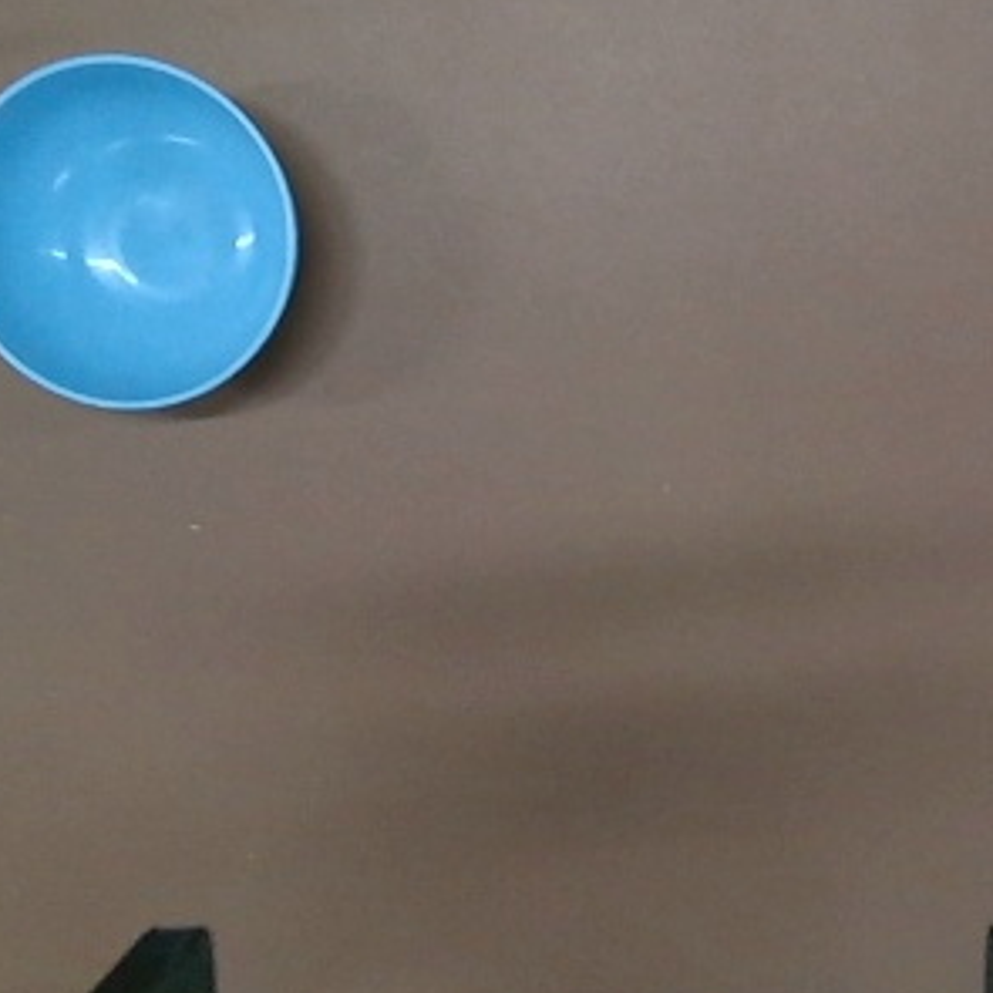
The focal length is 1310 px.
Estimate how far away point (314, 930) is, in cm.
58.4
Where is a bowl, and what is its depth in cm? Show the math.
Location: (119, 210)
Edge pixels: (119, 55), (119, 408)
Span in the image = 408 - 55 = 353 px
Real span ≈ 13.6 cm
Distance = focal length * real span / span in the image = 1310 * 13.6 / 353 = 50.5 cm
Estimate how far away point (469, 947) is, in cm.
58.6
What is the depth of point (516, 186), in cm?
54.4
